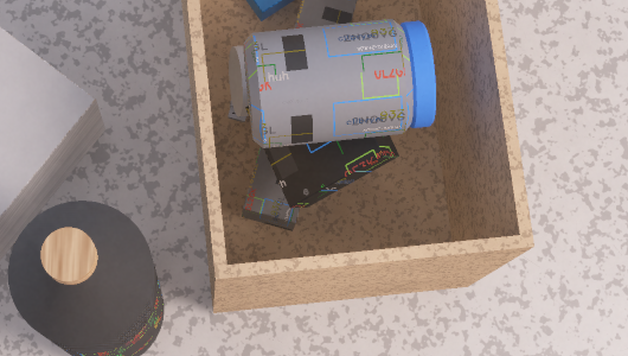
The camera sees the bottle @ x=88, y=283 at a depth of 77 cm.
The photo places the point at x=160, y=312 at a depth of 99 cm.
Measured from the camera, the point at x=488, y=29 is 89 cm away.
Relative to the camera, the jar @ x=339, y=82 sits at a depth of 87 cm.
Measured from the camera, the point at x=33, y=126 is 97 cm away.
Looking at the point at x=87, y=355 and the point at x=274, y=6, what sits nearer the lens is the point at x=87, y=355.
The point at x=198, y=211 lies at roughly 107 cm from the camera.
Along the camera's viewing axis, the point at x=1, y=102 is 97 cm out.
